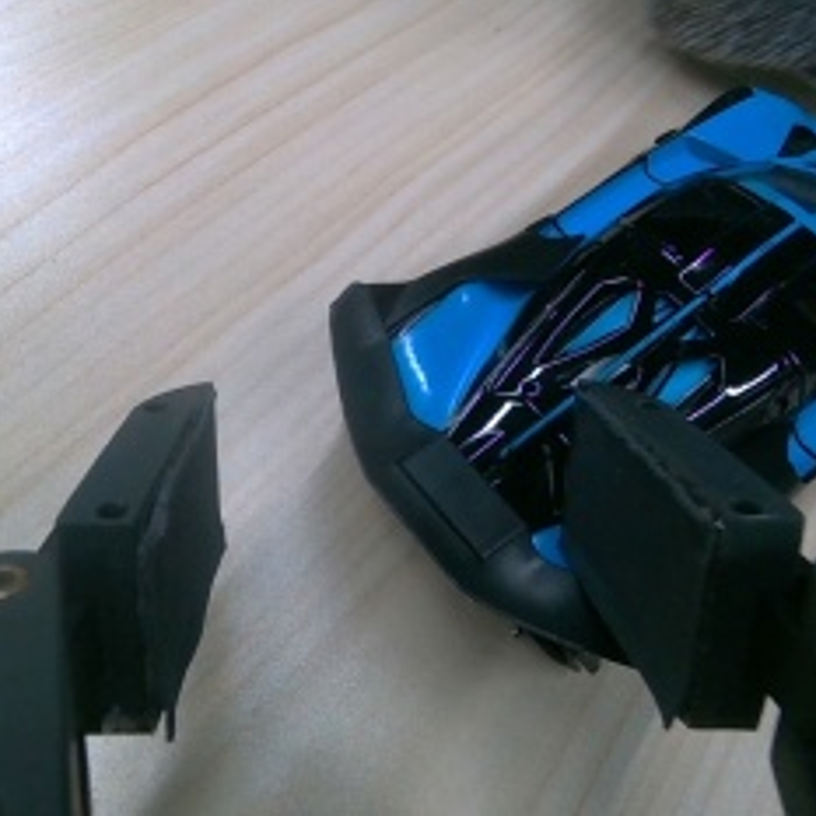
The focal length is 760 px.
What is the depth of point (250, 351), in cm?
14.9
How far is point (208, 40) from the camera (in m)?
0.196
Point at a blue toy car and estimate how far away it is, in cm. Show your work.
Pixel: (758, 281)
Edges: (550, 218), (791, 488)
Apparent size = √((791 − 550)² + (488 − 218)²) = 362 px
True size ≈ 5.9 cm
Depth = focal length × true size / apparent size = 760 × 5.9 / 362 = 12.4 cm
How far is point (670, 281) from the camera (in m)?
0.129
